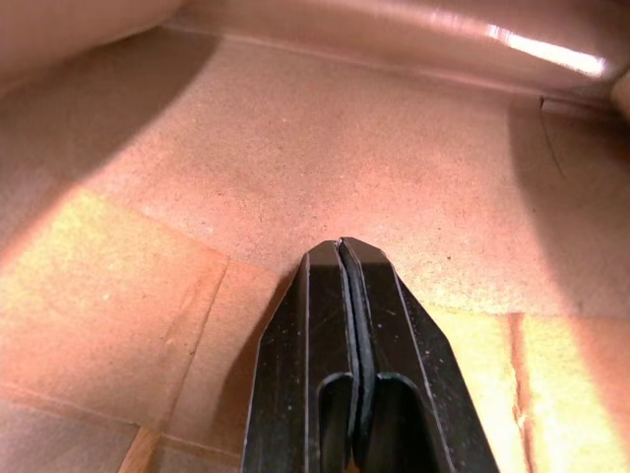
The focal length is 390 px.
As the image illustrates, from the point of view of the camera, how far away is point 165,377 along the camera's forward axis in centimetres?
7.9

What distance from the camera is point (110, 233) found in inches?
3.83

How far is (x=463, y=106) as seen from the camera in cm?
14.4

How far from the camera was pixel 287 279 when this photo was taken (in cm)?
9.8

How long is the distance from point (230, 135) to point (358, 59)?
0.07 m

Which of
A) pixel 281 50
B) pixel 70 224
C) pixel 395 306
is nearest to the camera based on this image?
pixel 395 306

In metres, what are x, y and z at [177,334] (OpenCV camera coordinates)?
(-0.029, 0.022, 0.085)

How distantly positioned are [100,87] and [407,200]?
0.10 metres

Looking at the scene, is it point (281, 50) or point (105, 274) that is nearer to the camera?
point (105, 274)

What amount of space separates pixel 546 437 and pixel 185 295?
8.5 cm

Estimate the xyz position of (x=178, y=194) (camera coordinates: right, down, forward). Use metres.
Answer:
(-0.036, -0.011, 0.108)

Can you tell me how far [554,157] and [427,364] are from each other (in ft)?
0.35

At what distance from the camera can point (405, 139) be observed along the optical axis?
0.424ft

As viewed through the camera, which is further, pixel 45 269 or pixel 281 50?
pixel 281 50

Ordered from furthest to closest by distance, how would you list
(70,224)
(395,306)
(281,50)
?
(281,50)
(70,224)
(395,306)

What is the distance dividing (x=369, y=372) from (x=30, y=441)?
0.07m

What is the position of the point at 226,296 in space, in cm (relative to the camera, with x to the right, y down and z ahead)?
(-2.0, 1.4, 9.2)

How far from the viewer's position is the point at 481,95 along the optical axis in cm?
15.0

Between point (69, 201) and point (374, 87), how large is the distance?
108 mm

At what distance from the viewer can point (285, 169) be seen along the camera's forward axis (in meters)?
0.12

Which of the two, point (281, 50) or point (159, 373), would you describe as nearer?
point (159, 373)

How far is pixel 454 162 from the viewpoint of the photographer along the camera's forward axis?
4.97 inches

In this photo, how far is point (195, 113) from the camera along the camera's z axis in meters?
0.12
